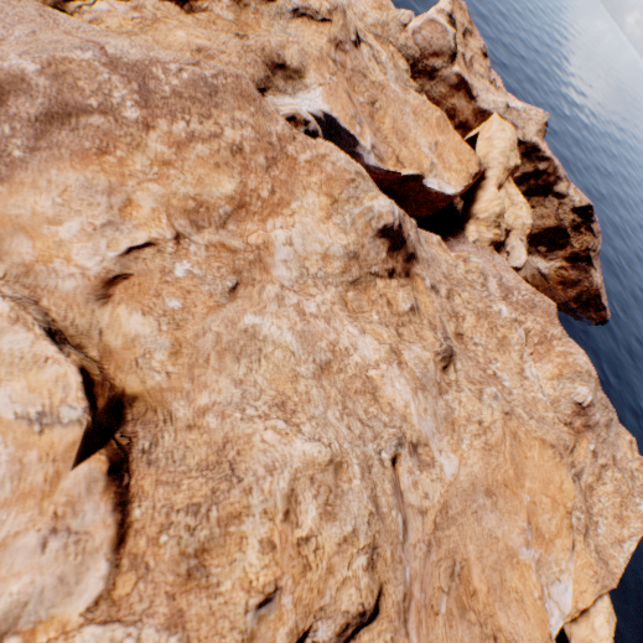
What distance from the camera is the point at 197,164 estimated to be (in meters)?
19.6

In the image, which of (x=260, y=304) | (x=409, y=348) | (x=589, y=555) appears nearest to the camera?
(x=260, y=304)

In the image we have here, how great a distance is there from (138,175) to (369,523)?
56.1ft

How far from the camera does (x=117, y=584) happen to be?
1092cm

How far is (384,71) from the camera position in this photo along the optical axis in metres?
40.9

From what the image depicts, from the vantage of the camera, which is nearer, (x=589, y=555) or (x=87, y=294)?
(x=87, y=294)

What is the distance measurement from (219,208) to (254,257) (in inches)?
110

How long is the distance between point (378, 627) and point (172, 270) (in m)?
16.0

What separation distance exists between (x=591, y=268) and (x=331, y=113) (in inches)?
2087

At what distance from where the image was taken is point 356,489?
48.0 feet

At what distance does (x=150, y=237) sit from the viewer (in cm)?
1715

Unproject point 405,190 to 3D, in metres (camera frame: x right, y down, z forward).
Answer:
(7.53, -11.55, 35.90)

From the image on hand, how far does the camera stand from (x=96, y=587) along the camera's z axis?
10594 millimetres

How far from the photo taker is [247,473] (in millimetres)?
12887

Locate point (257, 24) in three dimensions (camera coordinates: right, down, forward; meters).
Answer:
(-4.73, -21.91, 31.05)

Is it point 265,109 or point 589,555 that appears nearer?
point 265,109

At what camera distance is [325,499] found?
13.8m

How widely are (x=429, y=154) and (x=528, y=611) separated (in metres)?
36.2

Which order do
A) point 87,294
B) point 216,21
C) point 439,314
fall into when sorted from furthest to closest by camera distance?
1. point 216,21
2. point 439,314
3. point 87,294

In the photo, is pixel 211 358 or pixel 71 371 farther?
pixel 211 358

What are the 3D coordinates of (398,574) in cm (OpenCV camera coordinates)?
(294, 968, 1447)

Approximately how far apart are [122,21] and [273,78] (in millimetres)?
9128

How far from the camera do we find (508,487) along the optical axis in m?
20.5
